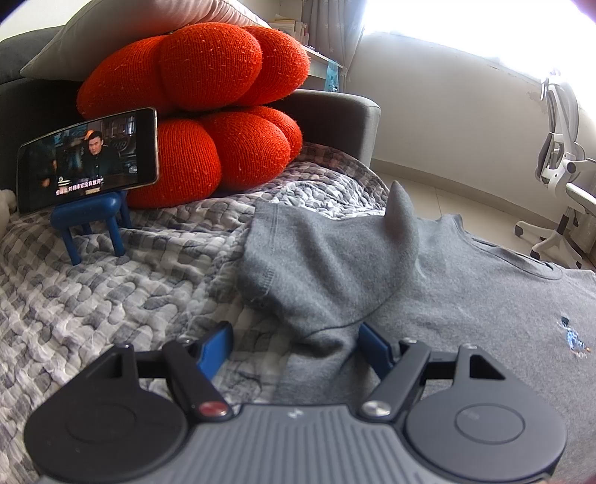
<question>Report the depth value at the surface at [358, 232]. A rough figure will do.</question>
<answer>209 millimetres.</answer>
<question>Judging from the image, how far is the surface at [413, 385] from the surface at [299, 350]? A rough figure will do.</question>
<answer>65 millimetres.</answer>
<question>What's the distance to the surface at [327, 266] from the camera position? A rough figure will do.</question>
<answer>167 millimetres.</answer>
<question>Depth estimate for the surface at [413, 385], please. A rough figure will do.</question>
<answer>73 millimetres.</answer>
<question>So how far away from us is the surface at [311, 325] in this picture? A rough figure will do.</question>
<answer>131 millimetres.</answer>
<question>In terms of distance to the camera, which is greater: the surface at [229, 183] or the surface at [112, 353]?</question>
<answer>The surface at [229, 183].</answer>
